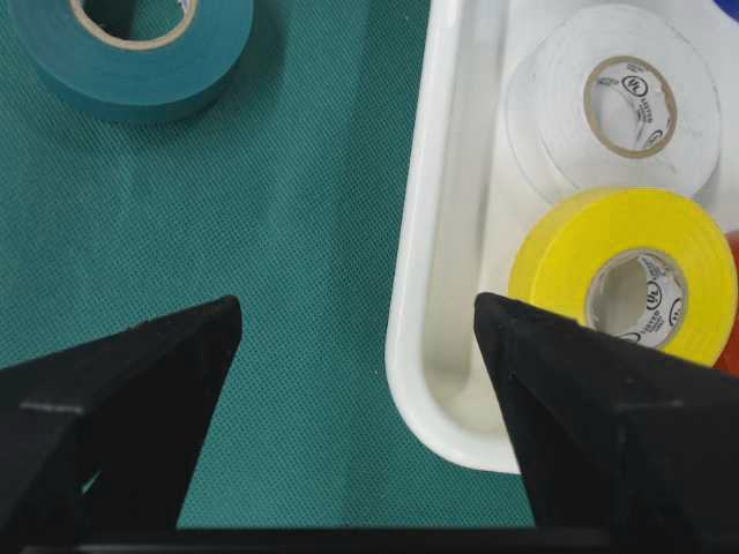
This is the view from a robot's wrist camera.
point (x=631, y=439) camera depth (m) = 0.083
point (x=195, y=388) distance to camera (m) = 0.132
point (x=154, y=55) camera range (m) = 0.222
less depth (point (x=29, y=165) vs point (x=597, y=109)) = point (x=29, y=165)
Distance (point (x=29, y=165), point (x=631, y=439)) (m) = 0.200
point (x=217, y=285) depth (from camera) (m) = 0.235
